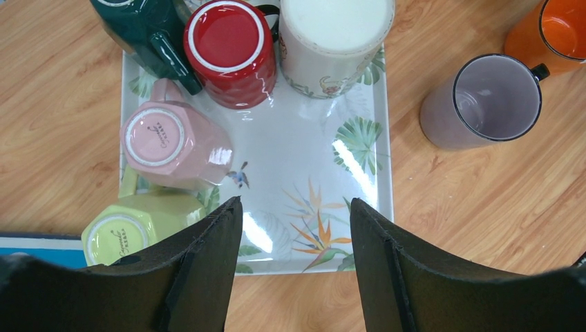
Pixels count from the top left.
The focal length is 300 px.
fingertip-to-purple mug near x=479, y=103 distance - 32 centimetres.
the floral tray near x=311, y=166 approach depth from the fingertips - 15 centimetres.
camera range to the upside-down yellow-green mug near x=128, y=232 - 23 centimetres.
L/R offset from the jaws to the upside-down yellow-green mug near x=128, y=232 - Left by 13 centimetres.
fingertip distance (the upside-down pink mug near x=173, y=142) - 14 centimetres.
